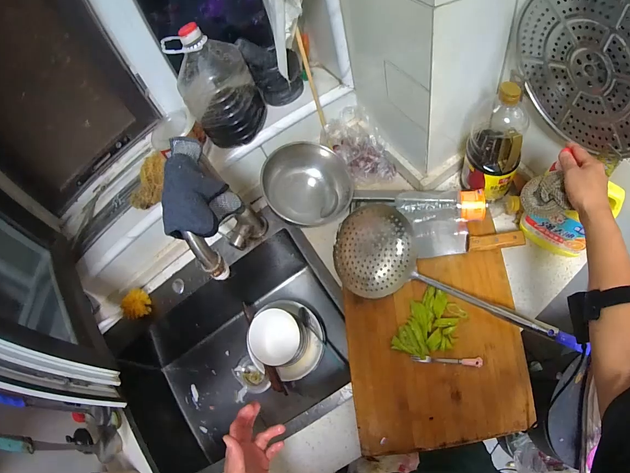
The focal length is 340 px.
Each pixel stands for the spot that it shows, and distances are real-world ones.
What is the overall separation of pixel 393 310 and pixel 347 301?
88 mm

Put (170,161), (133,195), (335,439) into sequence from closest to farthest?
(170,161) → (335,439) → (133,195)

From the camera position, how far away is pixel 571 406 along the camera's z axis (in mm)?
453

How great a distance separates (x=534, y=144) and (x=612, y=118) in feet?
0.713

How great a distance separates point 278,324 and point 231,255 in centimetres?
19.2

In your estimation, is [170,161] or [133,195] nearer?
[170,161]

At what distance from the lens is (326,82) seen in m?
0.709

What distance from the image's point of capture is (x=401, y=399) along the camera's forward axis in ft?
1.700

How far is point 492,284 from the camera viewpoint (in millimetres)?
550

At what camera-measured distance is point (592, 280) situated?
0.939ft

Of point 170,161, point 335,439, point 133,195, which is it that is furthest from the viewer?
point 133,195

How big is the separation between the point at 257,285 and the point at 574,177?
764mm

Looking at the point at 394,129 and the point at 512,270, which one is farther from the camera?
the point at 394,129

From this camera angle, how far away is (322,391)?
814 mm

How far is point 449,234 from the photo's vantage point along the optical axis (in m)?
0.626

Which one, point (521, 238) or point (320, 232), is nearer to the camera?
point (521, 238)

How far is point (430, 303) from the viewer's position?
56.0 cm

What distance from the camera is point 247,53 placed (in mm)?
583

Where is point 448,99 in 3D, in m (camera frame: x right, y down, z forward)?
(0.220, -0.234, 0.502)

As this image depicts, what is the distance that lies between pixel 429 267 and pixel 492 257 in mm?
127

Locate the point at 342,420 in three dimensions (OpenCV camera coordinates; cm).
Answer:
(3.3, 33.0, 53.8)

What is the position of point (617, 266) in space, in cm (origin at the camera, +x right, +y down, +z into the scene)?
(32.4, 3.9, 25.4)

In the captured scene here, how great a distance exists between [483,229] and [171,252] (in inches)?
27.18
